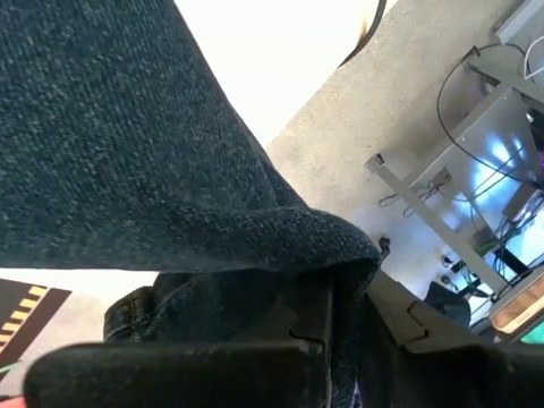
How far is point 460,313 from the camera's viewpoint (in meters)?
1.704

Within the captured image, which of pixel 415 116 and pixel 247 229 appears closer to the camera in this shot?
pixel 247 229

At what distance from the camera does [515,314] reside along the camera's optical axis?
1073mm

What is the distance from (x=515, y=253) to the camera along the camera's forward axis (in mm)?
2297

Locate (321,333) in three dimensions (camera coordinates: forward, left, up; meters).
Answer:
(0.062, -0.009, -0.022)

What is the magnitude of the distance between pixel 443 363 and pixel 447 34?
5.032ft

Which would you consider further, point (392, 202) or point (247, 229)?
point (392, 202)

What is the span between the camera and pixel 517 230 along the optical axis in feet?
7.178

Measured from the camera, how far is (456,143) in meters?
1.461

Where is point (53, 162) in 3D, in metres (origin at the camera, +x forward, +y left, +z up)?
(0.095, 0.054, 0.010)

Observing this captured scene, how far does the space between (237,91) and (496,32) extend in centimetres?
153.6

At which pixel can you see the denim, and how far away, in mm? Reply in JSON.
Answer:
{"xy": [107, 170], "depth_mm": 96}

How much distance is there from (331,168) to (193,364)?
1.501 m

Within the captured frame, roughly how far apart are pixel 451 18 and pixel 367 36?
1287 millimetres

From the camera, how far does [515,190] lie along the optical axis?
1.969m

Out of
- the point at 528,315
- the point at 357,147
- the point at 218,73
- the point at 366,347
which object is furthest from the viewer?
the point at 357,147

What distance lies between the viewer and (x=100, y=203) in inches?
3.82

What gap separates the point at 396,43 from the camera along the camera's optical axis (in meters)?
1.239
